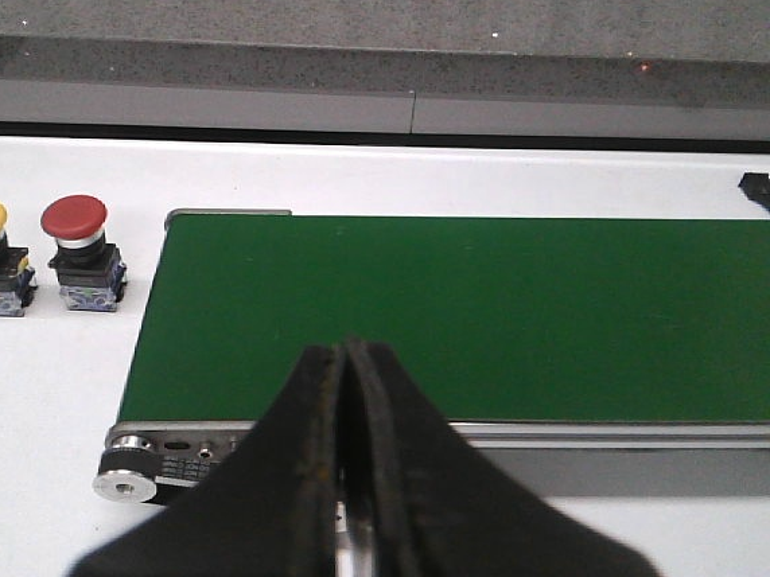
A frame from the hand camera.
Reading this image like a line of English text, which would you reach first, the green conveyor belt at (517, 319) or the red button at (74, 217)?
The red button
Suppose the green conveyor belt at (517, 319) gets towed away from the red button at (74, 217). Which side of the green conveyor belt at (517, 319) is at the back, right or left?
Left
